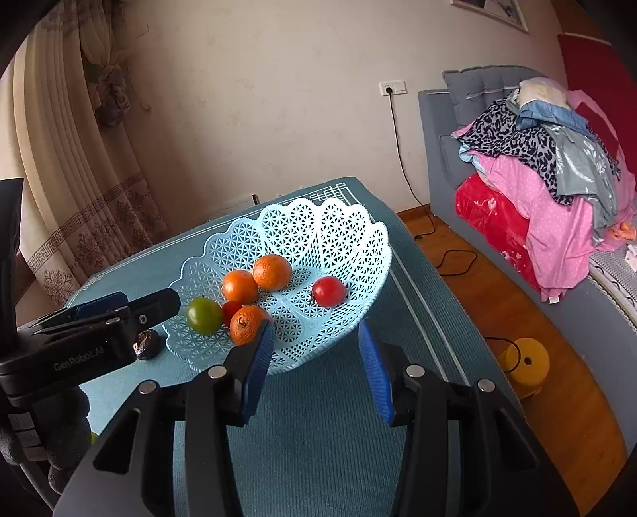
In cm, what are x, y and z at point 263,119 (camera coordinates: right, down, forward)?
(-28.7, -78.1, 115.5)

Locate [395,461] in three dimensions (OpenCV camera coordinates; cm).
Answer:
(5.1, 12.6, 11.1)

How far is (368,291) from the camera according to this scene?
18.9 cm

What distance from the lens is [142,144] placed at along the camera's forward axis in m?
1.04

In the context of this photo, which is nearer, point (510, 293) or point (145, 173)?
point (510, 293)

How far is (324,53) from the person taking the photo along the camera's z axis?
982mm

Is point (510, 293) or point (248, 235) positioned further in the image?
point (510, 293)

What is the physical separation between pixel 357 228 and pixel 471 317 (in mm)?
993

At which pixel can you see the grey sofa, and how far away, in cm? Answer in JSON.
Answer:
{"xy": [442, 131], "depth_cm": 118.7}

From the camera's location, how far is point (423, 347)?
173 mm

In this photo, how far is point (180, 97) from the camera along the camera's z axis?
37.91 inches

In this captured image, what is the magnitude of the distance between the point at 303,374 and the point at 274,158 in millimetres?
1318

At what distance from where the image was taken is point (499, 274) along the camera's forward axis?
1.04 m

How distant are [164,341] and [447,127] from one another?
1.64 metres

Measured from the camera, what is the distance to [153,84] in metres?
0.86

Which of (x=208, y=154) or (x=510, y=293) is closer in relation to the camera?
(x=510, y=293)

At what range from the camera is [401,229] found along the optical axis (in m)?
0.30

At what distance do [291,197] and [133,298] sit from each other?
35.7cm
